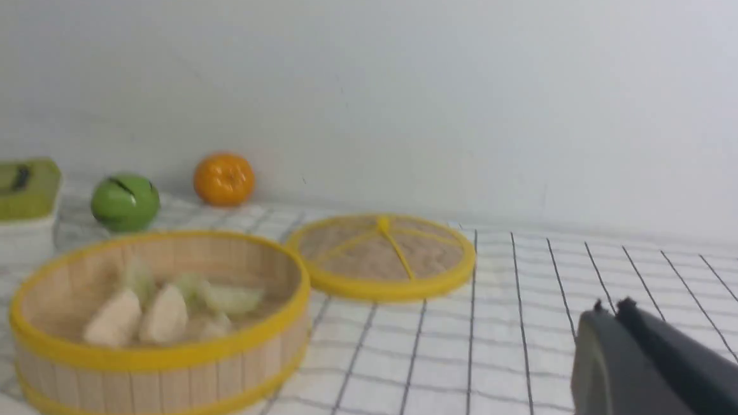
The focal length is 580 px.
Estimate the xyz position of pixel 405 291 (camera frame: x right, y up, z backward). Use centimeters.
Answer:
(3.4, -7.8, -52.9)

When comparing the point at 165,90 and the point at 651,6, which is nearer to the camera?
the point at 651,6

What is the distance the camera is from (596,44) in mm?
632

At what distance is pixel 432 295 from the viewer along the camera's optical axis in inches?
21.28

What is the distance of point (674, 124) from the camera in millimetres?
650

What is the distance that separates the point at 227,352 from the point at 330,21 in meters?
0.442

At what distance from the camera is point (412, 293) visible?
0.531 meters

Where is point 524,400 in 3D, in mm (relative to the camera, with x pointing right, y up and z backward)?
(113, -140, -415)

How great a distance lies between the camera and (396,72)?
68.5 cm

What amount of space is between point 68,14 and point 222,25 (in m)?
0.197

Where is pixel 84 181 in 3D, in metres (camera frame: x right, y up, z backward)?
(-0.372, 0.034, -0.773)

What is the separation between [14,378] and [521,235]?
53.0 centimetres

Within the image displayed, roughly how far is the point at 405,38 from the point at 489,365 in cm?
38.9

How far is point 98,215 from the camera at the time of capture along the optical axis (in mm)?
629

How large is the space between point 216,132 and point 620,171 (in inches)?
19.81

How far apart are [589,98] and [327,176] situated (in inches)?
13.02

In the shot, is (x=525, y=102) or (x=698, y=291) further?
(x=525, y=102)

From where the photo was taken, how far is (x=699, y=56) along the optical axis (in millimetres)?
619

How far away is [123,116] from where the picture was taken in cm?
76.8

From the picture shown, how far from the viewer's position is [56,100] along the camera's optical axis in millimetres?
776

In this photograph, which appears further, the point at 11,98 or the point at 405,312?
the point at 11,98

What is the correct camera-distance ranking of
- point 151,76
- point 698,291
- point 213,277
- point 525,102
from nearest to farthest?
point 213,277, point 698,291, point 525,102, point 151,76

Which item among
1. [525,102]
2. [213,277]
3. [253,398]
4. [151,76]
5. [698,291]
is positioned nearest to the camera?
[253,398]
